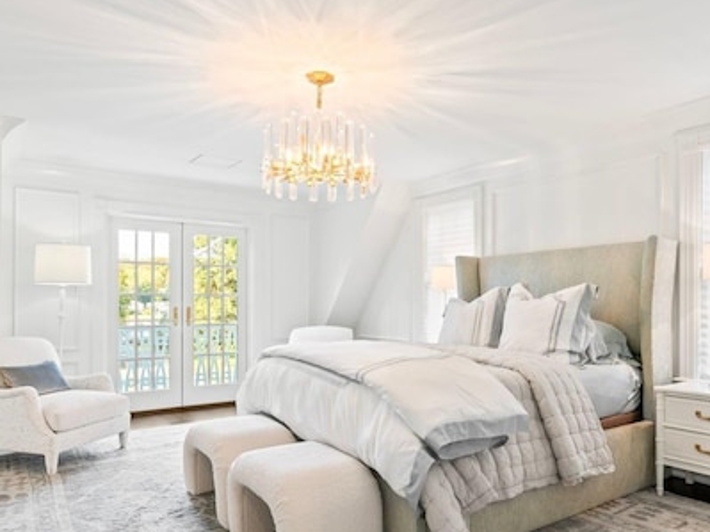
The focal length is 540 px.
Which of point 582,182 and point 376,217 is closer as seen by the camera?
point 582,182

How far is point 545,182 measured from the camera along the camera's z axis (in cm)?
448

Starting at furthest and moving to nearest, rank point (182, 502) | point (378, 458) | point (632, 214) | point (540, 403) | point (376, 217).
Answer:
point (376, 217)
point (632, 214)
point (182, 502)
point (540, 403)
point (378, 458)

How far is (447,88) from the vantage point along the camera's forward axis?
331cm

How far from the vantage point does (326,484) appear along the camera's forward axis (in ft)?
6.90

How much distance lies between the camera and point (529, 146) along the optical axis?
4.44 metres

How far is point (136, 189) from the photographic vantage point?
581 cm

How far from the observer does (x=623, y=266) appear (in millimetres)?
3725

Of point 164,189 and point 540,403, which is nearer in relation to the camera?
point 540,403

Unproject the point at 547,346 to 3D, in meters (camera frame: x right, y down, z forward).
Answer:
(1.23, 0.51, 3.36)

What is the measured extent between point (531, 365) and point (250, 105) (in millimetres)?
2403

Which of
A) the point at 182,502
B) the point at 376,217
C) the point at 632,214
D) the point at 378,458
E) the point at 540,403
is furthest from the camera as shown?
the point at 376,217

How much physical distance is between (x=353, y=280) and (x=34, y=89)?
3.65 meters

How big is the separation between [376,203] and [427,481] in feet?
13.1

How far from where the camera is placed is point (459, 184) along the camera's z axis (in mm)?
5306

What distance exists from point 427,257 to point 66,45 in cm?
373

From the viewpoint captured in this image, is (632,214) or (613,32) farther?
(632,214)

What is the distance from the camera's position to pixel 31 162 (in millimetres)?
5218

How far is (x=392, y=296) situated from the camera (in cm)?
620

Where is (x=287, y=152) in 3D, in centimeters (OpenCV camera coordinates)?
(-38, -64, 321)

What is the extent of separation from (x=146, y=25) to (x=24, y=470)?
2.90 meters

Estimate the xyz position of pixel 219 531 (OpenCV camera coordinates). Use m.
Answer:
(-0.66, 1.30, 2.62)

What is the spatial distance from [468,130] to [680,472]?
2.75 metres
